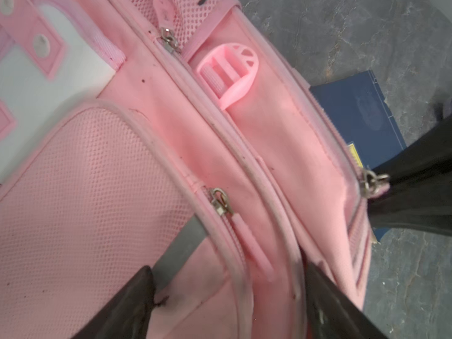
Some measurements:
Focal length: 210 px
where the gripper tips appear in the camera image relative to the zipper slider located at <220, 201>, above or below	below
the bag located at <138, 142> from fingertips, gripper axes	left: 4.5 cm / up: 4.7 cm / forward: 3.5 cm
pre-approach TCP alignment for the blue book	right: 16.3 cm / up: 2.7 cm
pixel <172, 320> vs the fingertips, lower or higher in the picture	lower
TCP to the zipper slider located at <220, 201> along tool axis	1.7 cm
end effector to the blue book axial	21.4 cm
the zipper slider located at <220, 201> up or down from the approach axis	up
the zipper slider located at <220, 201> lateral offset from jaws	left: 0.3 cm
